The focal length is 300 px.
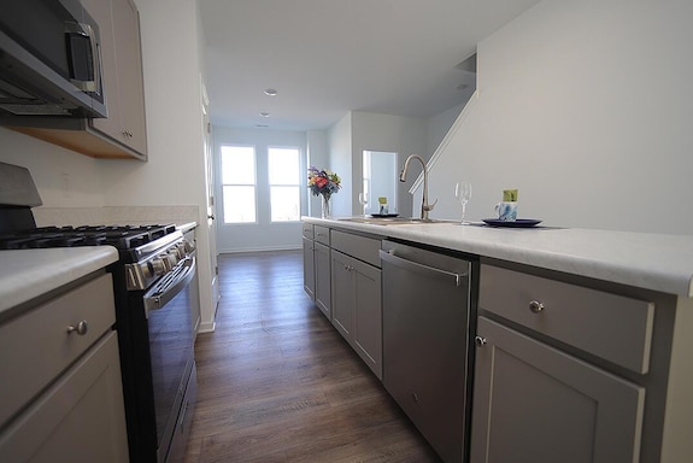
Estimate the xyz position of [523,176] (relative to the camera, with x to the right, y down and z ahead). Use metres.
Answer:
(1.75, -0.53, 2.94)

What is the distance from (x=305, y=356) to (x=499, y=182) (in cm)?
262

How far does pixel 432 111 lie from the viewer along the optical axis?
587cm

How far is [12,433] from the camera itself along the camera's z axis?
0.46m

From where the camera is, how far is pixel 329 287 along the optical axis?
2.38 metres

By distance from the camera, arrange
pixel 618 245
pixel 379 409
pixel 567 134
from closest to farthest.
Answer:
pixel 618 245, pixel 379 409, pixel 567 134

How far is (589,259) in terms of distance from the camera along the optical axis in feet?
1.93

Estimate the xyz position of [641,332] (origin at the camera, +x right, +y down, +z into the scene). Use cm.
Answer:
(53, 18, 53)

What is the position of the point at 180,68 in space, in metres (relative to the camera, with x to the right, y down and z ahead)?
(-1.25, -1.23, 2.36)

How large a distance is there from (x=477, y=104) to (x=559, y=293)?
11.0 ft

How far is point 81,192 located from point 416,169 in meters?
5.08

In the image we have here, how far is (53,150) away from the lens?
1708mm

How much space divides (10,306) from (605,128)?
10.5 feet

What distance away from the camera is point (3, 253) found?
730 millimetres

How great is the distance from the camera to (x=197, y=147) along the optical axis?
2414mm

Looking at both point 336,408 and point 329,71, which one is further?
point 329,71

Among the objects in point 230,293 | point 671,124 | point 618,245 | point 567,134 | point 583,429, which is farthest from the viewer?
point 230,293

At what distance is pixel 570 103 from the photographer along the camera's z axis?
252cm

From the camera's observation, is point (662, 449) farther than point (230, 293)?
No

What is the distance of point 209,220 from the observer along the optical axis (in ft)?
9.21

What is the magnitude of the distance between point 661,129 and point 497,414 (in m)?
2.34

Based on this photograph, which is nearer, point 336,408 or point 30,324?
point 30,324

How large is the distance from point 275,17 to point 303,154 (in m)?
4.32
